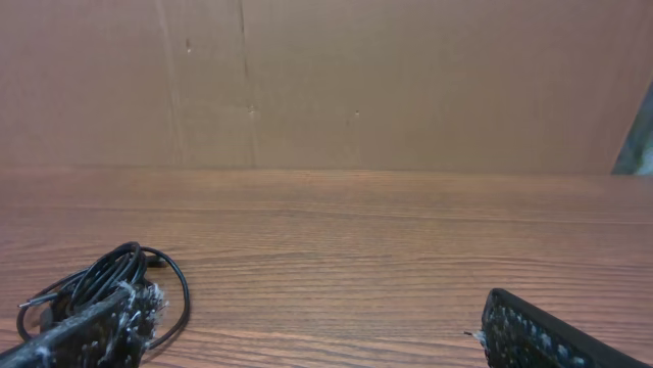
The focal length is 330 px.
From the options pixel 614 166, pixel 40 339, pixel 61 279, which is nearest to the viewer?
pixel 40 339

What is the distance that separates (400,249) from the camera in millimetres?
409

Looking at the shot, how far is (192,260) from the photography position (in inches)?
15.70

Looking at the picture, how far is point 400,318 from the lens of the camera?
0.315 metres

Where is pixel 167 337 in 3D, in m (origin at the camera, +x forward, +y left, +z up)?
(0.297, 0.141, -0.140)

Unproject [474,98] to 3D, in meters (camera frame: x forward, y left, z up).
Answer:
(0.564, -0.259, 0.143)

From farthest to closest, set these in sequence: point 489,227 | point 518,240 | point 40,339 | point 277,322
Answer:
point 489,227 > point 518,240 > point 277,322 > point 40,339

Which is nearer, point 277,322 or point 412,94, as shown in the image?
point 277,322

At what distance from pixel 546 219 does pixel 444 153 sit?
0.666 feet

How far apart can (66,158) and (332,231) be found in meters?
0.596

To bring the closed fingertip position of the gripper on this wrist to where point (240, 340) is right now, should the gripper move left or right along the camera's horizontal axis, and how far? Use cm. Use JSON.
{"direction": "left", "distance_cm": 7.4}

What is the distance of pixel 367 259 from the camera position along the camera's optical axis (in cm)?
39.4

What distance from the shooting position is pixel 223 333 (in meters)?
0.302

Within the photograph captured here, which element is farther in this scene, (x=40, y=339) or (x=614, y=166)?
(x=614, y=166)

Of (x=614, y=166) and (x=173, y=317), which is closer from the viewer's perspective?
(x=173, y=317)

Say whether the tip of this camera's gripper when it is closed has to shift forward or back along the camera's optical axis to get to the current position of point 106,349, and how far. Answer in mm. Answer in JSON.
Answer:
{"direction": "back", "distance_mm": 24}

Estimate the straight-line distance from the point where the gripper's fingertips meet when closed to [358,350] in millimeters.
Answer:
222

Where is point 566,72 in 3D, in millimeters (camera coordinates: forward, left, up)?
(534, -396, 179)

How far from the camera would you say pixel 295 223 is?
46.7 centimetres

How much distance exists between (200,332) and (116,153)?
0.506m

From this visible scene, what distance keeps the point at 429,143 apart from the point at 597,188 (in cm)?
27.7

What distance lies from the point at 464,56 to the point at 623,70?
0.828 ft

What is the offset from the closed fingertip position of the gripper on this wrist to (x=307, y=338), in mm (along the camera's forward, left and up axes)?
(201, 14, -105)

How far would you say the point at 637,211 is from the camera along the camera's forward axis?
47.3cm

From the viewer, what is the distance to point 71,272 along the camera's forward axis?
38.2 centimetres

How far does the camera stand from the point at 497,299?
0.088m

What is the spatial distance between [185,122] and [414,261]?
48.2cm
